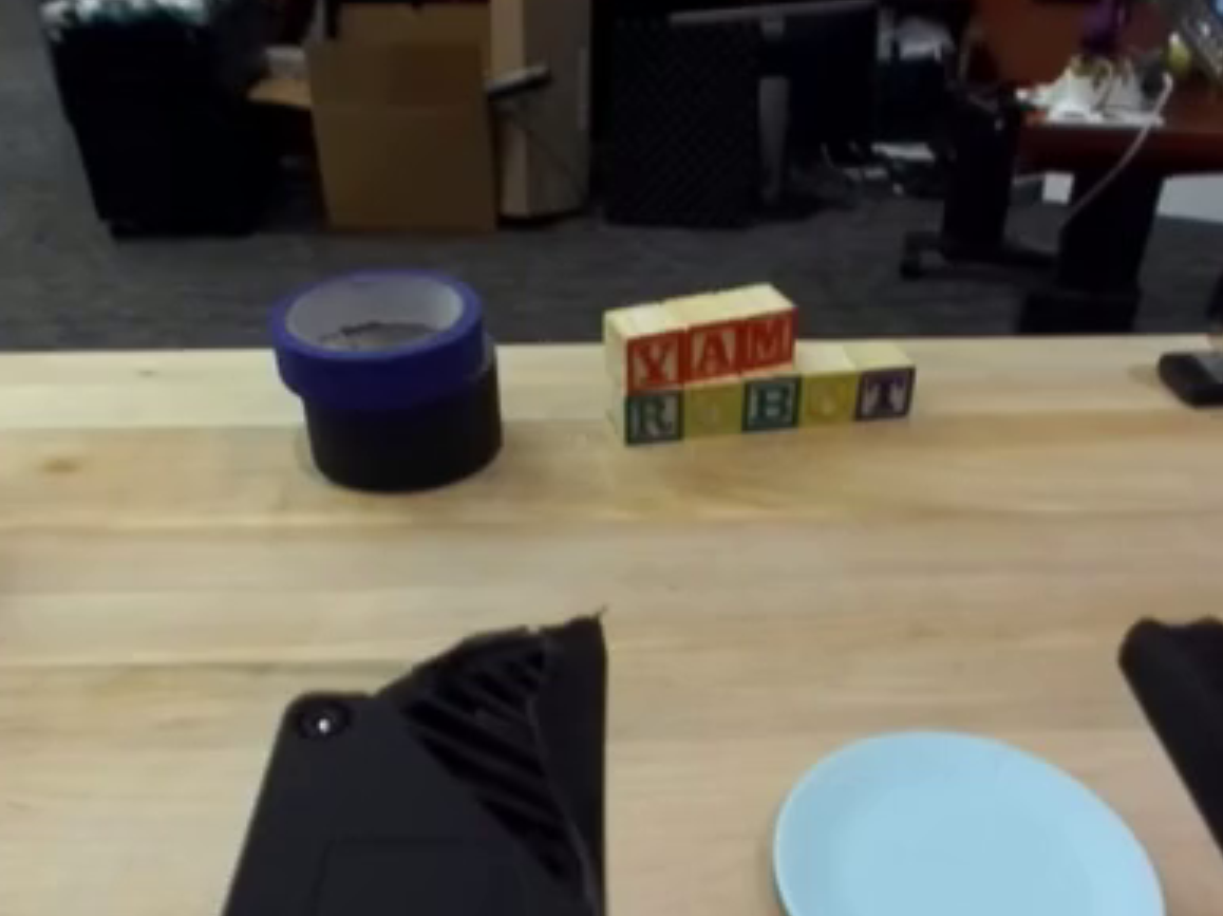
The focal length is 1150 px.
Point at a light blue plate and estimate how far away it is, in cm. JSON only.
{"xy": [955, 860], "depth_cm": 35.9}
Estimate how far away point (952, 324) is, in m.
2.63
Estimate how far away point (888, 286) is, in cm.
279.9
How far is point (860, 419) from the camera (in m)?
0.59
